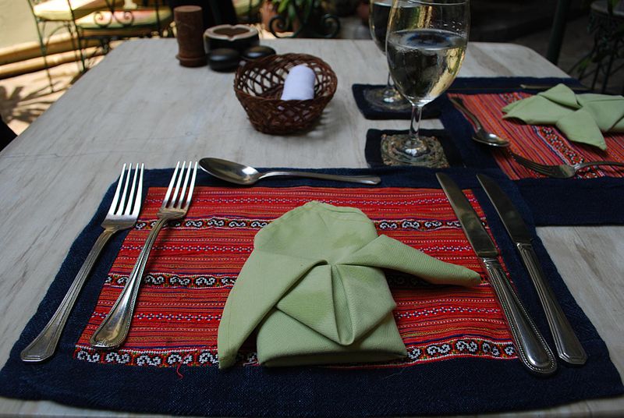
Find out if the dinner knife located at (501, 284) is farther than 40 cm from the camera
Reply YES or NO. YES
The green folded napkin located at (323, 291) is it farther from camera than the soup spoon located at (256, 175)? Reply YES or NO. NO
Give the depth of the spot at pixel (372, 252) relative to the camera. roughly 54.7 cm
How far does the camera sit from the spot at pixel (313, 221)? roughly 60.1 cm
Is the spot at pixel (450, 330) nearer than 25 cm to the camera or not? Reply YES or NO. NO
